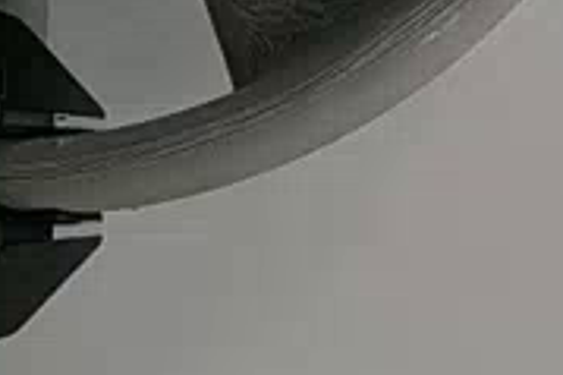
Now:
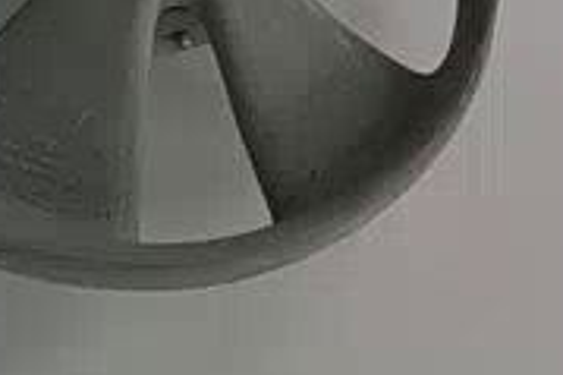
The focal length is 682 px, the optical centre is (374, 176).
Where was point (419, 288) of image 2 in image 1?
[508, 195]
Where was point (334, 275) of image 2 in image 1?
[379, 165]
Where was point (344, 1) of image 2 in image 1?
out of view
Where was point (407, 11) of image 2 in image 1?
out of view
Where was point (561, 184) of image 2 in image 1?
out of view
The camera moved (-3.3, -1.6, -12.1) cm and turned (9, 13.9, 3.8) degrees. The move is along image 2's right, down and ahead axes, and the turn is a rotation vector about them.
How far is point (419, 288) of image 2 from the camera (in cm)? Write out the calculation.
In image 1: (508, 195)
Lens distortion: small
Corrected for the turn = (508, 195) rotated by (-9, -13.9, -3.8) degrees = (346, 299)
Shift in x = 346 - 419 = -73 px
Pixels from centre = 346 - 374 = -28 px
Depth = (focal length * move right - pixels from centre * move ahead) / shift = (682 * (-3.3) - (-28) * (-12.1)) / (-73) = (-2250.6 - 338.8) / (-73) = -2589.4 / (-73) = 35.5 cm
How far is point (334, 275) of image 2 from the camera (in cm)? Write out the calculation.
In image 1: (379, 165)
Lens distortion: small
Corrected for the turn = (379, 165) rotated by (-9, -13.9, -3.8) degrees = (212, 280)
Shift in x = 212 - 334 = -122 px
Pixels from centre = 212 - 374 = -162 px
Depth = (focal length * move right - pixels from centre * move ahead) / shift = (682 * (-3.3) - (-162) * (-12.1)) / (-122) = (-2250.6 - 1960.2) / (-122) = -4210.8 / (-122) = 34.5 cm
